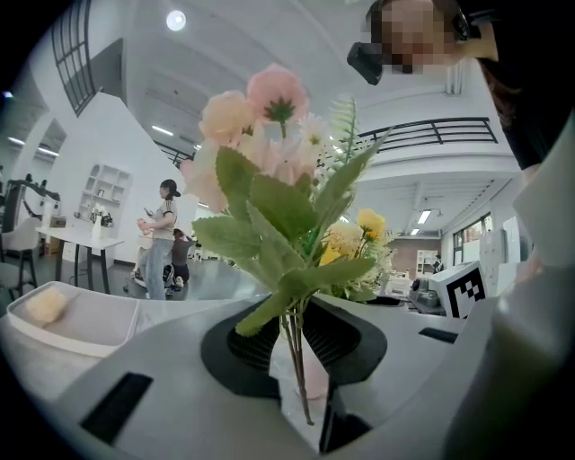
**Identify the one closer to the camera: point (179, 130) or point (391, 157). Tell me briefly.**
The closer one is point (391, 157).

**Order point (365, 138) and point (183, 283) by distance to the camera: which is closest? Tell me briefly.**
The closer one is point (183, 283).

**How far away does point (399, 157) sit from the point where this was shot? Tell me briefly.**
Roughly 1.78 m from the viewpoint.

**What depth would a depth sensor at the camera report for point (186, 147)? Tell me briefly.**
5.70 m from the camera.

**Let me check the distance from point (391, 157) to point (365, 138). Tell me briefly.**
About 1.02 m, straight-line.

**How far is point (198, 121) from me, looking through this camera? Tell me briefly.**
4.49 m.

